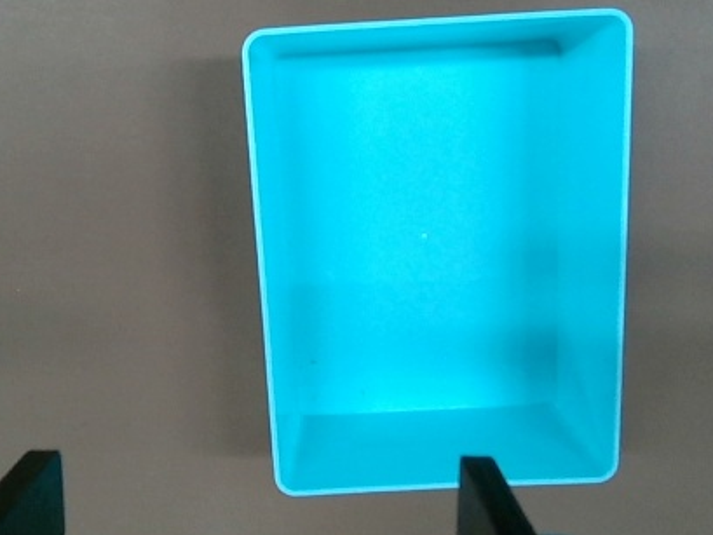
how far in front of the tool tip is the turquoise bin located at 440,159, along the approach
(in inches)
Roughly 14.8 in ahead of the tips.
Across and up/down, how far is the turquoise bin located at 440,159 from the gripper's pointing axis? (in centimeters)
You'd move 11.6 cm right and 6.6 cm up.
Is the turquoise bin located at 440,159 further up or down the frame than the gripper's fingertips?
The turquoise bin located at 440,159 is further up in the frame.
